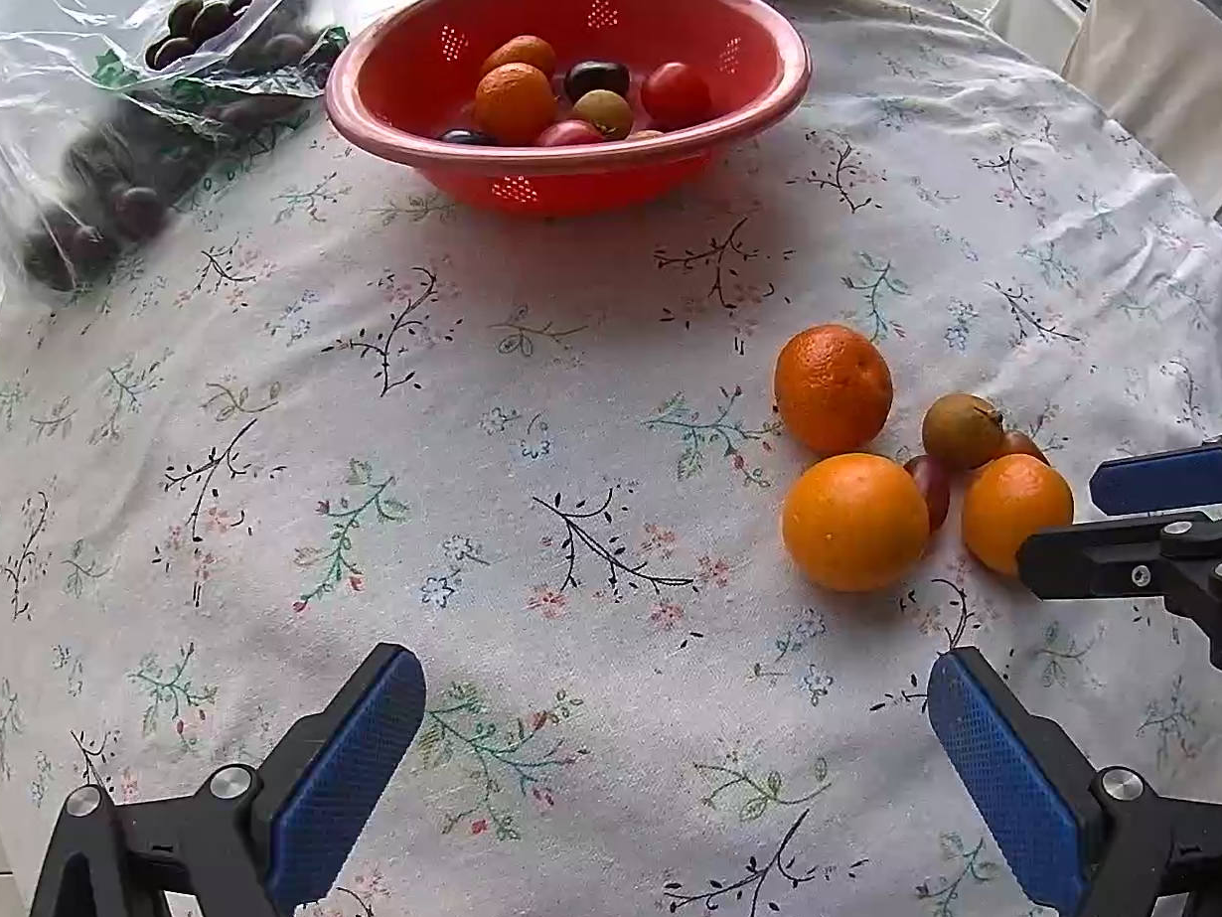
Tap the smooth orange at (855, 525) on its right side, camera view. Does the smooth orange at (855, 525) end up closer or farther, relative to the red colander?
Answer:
Closer.
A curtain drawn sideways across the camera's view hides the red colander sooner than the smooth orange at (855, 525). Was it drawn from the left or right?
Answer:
Left.
